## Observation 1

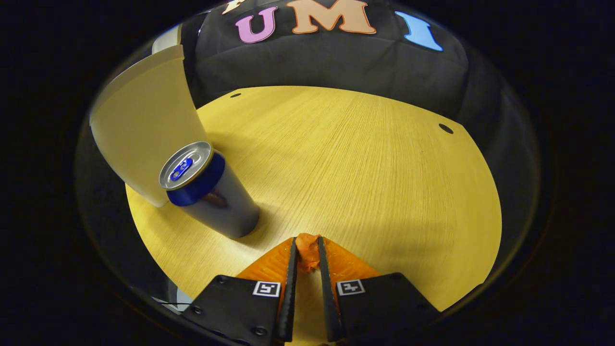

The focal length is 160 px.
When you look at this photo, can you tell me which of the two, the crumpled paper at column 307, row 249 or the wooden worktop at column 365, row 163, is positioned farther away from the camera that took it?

wooden worktop

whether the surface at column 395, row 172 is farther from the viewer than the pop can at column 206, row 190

Yes

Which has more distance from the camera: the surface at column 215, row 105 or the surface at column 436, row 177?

surface at column 215, row 105

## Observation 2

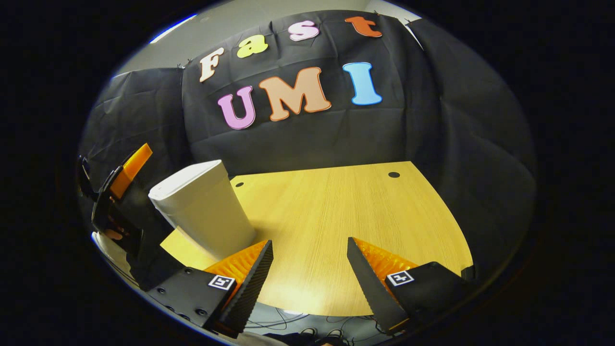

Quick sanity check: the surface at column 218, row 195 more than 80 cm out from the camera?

No

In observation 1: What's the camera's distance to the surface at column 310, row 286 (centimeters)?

11.8

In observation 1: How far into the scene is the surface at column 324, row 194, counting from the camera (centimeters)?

18.8

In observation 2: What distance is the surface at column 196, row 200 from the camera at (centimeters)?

26.0

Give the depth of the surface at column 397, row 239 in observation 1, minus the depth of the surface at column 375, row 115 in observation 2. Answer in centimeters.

-56.6

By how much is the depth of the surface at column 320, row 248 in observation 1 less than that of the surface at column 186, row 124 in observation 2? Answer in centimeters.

80.8

